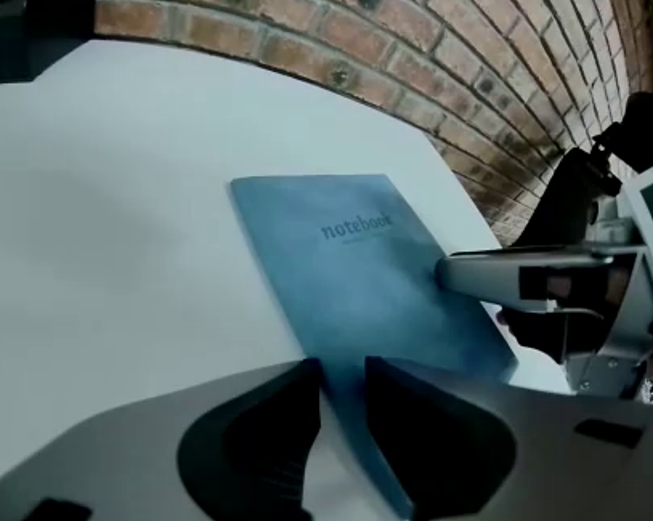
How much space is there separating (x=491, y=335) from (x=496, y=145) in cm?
57.1

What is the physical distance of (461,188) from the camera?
33.7 centimetres

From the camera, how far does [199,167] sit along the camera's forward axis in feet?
0.476

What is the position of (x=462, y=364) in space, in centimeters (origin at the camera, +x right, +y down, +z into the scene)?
(8.9, 7.0, 14.1)

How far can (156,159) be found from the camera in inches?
5.22

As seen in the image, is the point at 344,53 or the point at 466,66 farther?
the point at 466,66

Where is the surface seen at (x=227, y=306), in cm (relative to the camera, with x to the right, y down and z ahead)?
(-4.7, 2.2, 11.0)

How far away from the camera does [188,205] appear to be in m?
0.127

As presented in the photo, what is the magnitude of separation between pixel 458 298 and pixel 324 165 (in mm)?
156

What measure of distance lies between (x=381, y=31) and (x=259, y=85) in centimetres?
20.1

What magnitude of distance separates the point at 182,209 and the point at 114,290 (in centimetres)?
5.7

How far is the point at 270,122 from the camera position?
208 mm

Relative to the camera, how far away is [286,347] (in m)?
0.112

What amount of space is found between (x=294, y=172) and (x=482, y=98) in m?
0.468

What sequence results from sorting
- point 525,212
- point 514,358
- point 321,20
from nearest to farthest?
point 514,358, point 321,20, point 525,212

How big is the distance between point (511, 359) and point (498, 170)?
652 mm

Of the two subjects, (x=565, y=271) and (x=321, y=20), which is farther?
(x=321, y=20)

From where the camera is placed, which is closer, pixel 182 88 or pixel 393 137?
pixel 182 88

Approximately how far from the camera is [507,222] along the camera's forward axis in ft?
2.917

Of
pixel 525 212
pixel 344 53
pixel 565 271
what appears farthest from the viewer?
pixel 525 212

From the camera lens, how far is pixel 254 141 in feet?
0.598

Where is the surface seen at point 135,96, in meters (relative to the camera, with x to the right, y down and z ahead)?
(-0.166, -0.136, 0.152)

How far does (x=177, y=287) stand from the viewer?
0.104 metres
